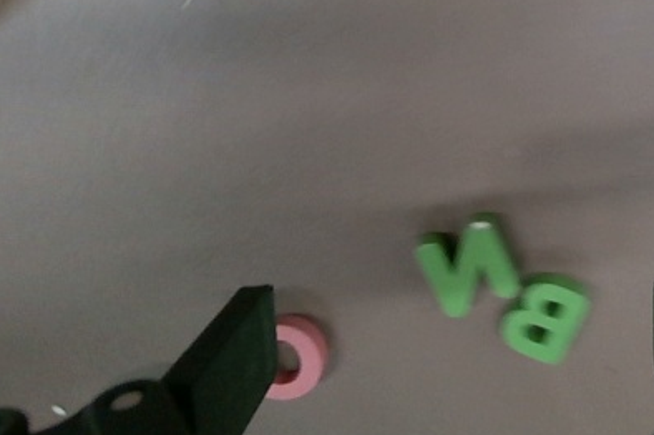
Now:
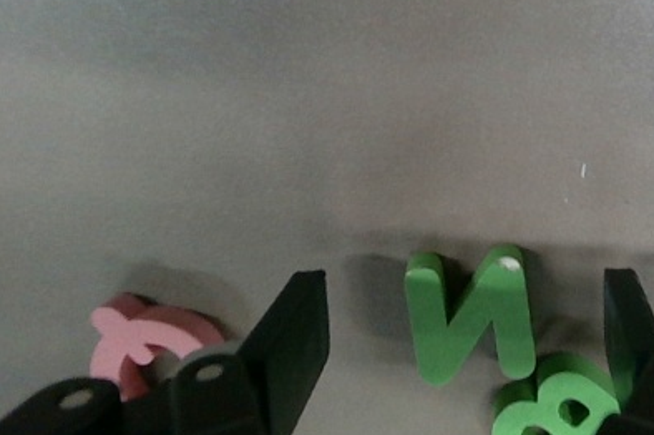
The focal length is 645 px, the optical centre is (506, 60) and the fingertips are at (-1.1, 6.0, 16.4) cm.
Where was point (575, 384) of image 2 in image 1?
[552, 292]
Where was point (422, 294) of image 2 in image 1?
[428, 258]
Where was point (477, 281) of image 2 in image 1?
[465, 241]
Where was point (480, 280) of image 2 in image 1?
[467, 240]
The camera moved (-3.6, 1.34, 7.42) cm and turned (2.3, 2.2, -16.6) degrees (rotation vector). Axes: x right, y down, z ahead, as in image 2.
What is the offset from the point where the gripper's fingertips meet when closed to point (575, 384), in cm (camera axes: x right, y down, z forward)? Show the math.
Match in image 1: (552, 292)
Lens distortion: small
Without the rotation = (552, 292) rotated by (-2.3, -2.2, 16.6) degrees = (455, 321)
Parallax in x = 455 - 575 = -120 px
Pixels from centre = 455 - 506 = -51 px
Depth = (focal length * move right - pixels from centre * move ahead) / parallax = (645 * (-3.6) - (-51) * 7.42) / (-120) = (-2322 - (-378.42)) / (-120) = -1943.58 / (-120) = 16.2 cm
Right of the camera = (x - centre x) * depth / focal length = (575 - 506) * 16.2 / 645 = 1.7 cm
Down from the camera = (y - centre y) * depth / focal length = (384 - 60) * 16.2 / 645 = 8.1 cm
From the fingertips = (right, down, depth) - fingertips = (1.7, 8.1, 16.2) - (-1.1, 6.0, 16.4) = (2.8, 2.1, -0.2) cm
Would the fingertips close on that exact spot? no
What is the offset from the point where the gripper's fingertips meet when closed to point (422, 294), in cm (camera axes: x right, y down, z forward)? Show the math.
Match in image 1: (428, 258)
Lens distortion: small
Without the rotation = (428, 258) rotated by (-2.3, -2.2, 16.6) degrees = (344, 253)
Parallax in x = 344 - 422 = -78 px
Pixels from centre = 344 - 506 = -162 px
Depth = (focal length * move right - pixels from centre * move ahead) / parallax = (645 * (-3.6) - (-162) * 7.42) / (-78) = (-2322 - (-1202.04)) / (-78) = -1119.96 / (-78) = 14.4 cm
Right of the camera = (x - centre x) * depth / focal length = (422 - 506) * 14.4 / 645 = -1.9 cm
Down from the camera = (y - centre y) * depth / focal length = (294 - 60) * 14.4 / 645 = 5.2 cm
From the fingertips = (right, down, depth) - fingertips = (-1.9, 5.2, 14.4) - (-1.1, 6.0, 16.4) = (-0.8, -0.8, -2.0) cm
Would the fingertips close on that exact spot? yes
